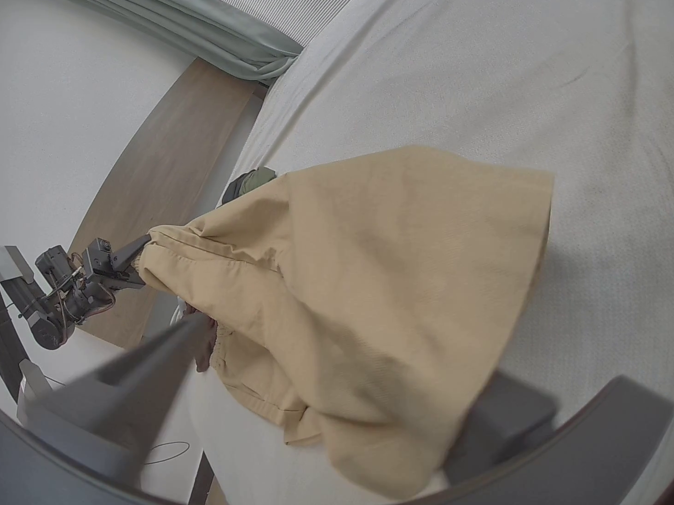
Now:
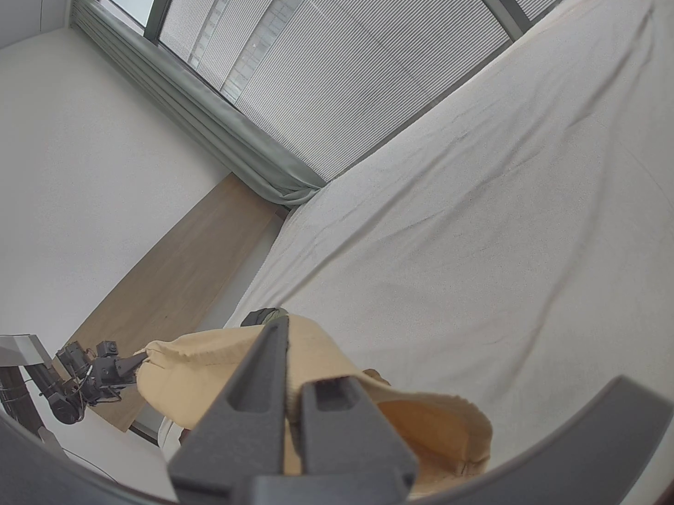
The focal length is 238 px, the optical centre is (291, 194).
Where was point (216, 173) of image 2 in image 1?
[181, 61]
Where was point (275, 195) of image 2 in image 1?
[248, 70]
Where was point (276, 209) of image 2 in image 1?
[253, 89]
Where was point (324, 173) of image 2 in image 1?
[301, 38]
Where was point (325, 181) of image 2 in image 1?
[302, 46]
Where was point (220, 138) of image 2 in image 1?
[176, 21]
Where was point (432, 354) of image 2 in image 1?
[472, 123]
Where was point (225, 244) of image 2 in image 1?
[202, 131]
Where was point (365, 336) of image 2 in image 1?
[361, 145]
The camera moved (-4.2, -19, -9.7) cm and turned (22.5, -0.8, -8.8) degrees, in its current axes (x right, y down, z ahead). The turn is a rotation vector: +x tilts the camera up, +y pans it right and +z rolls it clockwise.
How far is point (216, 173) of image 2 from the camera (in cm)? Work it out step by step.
In image 1: (181, 61)
Lens distortion: too large to triangulate
Depth ≈ 149.9 cm
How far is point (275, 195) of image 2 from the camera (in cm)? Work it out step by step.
In image 1: (248, 70)
Lens distortion: too large to triangulate
Depth ≈ 145.7 cm
